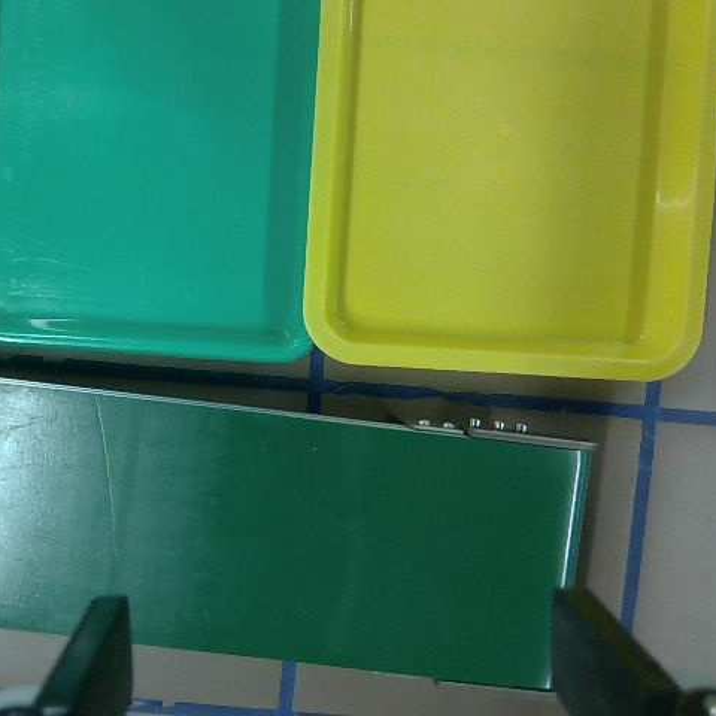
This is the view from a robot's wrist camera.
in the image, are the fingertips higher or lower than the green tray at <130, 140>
Lower

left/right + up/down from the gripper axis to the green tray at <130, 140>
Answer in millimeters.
119 mm to the left; 178 mm up

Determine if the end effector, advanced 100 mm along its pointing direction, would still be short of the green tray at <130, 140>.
Yes

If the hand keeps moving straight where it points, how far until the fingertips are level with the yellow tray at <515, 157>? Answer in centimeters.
33.5 cm

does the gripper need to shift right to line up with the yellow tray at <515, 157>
Yes

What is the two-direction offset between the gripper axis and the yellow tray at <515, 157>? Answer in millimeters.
147 mm to the right; 168 mm up

